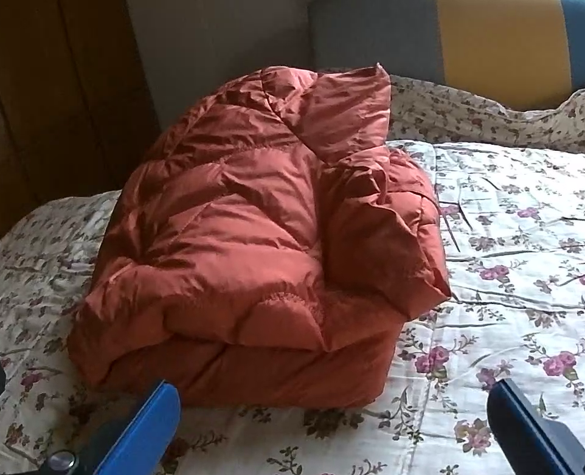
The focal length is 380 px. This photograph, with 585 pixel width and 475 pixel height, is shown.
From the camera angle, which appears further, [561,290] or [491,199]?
[491,199]

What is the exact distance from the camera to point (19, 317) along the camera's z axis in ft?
1.35

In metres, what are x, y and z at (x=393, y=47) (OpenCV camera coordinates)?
(0.270, -0.549, 0.939)

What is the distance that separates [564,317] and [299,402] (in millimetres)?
223

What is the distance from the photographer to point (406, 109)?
37.72 inches

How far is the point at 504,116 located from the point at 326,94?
726 mm

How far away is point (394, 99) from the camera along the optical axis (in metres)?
0.96

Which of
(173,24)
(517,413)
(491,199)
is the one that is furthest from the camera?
(173,24)

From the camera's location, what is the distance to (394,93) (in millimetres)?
954

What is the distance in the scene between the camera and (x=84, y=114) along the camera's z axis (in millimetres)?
1345

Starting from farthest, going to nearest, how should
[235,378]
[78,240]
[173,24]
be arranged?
[173,24], [78,240], [235,378]

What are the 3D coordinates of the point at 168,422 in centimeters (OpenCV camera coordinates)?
(-4.0, 5.6, 10.1)

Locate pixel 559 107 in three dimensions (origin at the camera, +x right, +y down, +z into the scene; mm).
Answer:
(670, -360, 742)

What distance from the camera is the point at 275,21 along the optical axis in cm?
131.4

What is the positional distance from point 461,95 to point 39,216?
108.1cm

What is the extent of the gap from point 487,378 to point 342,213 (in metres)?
0.15

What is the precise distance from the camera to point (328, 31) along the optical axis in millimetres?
1003

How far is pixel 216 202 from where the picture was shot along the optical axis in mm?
254

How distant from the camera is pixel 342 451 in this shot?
19.8 centimetres

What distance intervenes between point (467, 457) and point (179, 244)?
21.9 centimetres

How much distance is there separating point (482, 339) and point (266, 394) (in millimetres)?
165

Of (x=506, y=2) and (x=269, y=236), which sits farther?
(x=506, y=2)

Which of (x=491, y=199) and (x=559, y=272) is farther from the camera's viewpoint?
(x=491, y=199)
